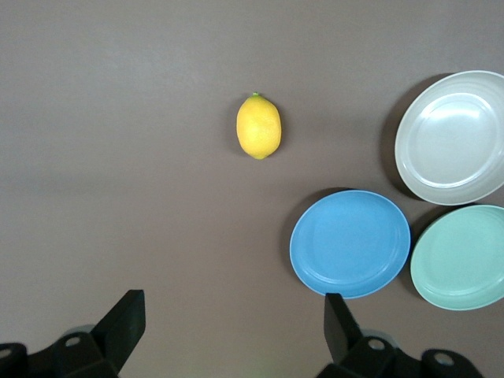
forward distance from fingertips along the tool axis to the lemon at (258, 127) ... 26cm
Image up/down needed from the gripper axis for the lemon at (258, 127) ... Up
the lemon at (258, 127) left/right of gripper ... Right
